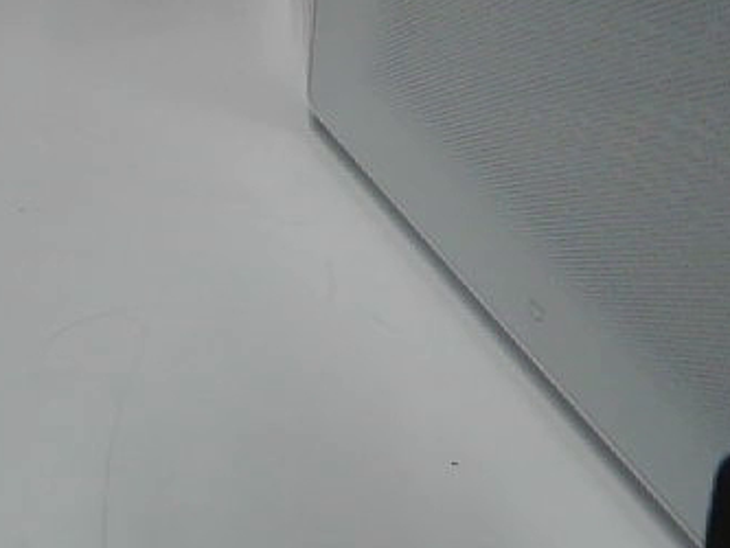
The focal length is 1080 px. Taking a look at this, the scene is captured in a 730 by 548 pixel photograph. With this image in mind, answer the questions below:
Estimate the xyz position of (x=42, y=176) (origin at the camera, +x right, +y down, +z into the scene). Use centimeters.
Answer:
(-15.3, -4.7, 50.9)

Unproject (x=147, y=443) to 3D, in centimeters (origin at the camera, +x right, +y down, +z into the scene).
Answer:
(-8.4, 6.6, 41.2)

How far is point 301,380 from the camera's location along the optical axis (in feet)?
1.44

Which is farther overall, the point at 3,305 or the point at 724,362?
the point at 3,305

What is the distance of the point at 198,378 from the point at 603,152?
7.10 inches

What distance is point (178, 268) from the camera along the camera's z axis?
475 millimetres

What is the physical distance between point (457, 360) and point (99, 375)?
0.484 ft

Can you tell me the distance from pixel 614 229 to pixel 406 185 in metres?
0.13

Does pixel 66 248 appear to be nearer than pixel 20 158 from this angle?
Yes

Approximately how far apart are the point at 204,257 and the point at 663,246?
0.21 meters

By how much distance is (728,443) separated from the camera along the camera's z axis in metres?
0.36

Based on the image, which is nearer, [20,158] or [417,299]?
[417,299]

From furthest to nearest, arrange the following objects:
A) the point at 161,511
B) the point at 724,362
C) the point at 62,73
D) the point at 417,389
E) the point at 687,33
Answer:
the point at 62,73
the point at 417,389
the point at 161,511
the point at 724,362
the point at 687,33

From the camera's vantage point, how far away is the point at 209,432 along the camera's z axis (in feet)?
1.37

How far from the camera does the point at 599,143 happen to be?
14.67 inches

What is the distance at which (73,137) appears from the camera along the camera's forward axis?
1.737 feet

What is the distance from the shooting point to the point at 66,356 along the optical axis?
437mm

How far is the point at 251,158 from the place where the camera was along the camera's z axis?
0.53m

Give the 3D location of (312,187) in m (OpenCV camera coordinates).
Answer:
(-0.025, -0.041, 0.519)

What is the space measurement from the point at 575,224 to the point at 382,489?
0.396 ft

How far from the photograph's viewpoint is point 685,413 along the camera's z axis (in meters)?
0.38

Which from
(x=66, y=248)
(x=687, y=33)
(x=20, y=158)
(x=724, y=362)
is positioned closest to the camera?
(x=687, y=33)

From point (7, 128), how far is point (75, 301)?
0.12 m
